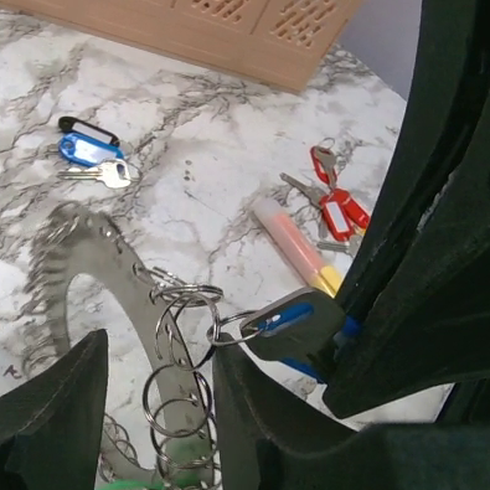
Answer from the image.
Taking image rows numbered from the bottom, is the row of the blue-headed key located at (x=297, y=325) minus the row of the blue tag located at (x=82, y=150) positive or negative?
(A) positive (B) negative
B
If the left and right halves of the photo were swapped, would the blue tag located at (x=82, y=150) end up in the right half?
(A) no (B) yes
B
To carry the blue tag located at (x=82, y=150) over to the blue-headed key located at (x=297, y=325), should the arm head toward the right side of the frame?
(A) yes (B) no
A
